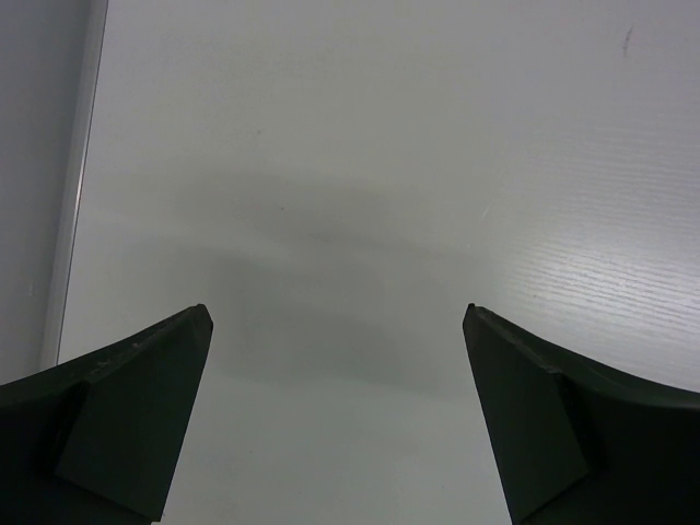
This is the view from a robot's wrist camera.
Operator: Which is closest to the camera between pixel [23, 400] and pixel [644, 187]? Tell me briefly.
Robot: That's pixel [23, 400].
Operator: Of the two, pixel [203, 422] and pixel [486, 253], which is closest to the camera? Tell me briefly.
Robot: Closer: pixel [486, 253]
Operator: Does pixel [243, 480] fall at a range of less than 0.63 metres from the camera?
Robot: yep
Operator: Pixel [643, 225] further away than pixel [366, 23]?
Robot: nope
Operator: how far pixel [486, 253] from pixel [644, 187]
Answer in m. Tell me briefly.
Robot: 0.086 metres
